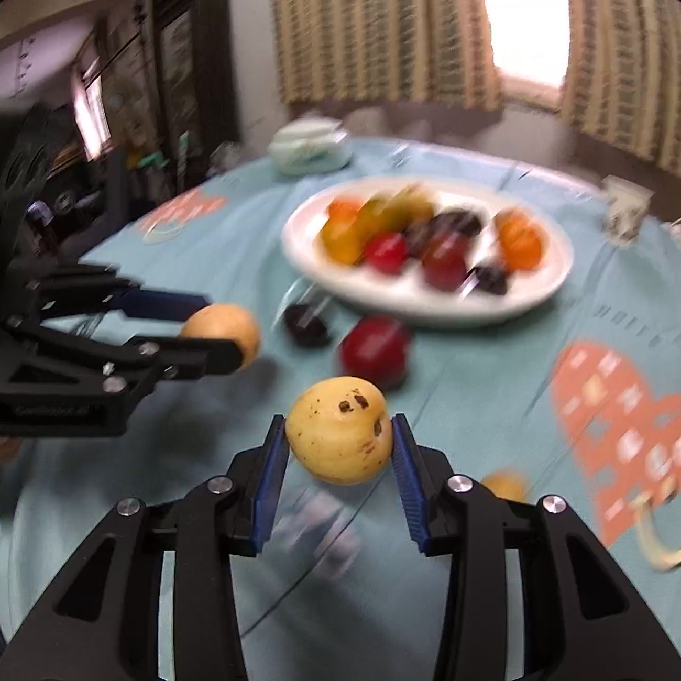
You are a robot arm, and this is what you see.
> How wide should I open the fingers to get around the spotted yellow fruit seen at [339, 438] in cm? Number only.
3.6
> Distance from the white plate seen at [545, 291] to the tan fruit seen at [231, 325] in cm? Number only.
19.0
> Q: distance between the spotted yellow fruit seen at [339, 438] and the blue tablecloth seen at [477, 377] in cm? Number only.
11.4
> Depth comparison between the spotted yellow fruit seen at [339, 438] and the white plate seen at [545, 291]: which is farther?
white plate
